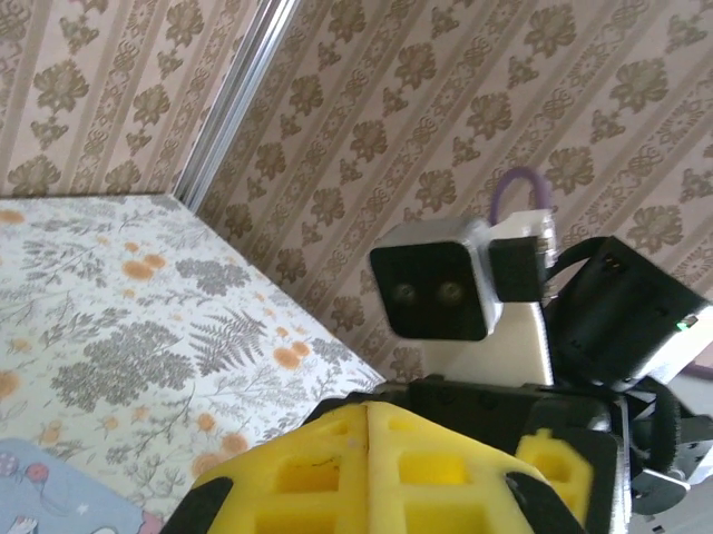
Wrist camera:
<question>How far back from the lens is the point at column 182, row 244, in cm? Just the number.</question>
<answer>71.0</answer>
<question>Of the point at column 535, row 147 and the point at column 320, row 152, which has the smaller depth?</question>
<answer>point at column 535, row 147</answer>
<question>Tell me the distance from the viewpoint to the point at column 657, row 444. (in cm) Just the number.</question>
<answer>22.9</answer>
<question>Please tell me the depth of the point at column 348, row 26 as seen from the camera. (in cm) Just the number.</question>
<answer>70.0</answer>
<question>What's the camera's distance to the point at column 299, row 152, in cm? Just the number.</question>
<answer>77.2</answer>
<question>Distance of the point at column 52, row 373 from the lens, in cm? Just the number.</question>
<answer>40.9</answer>
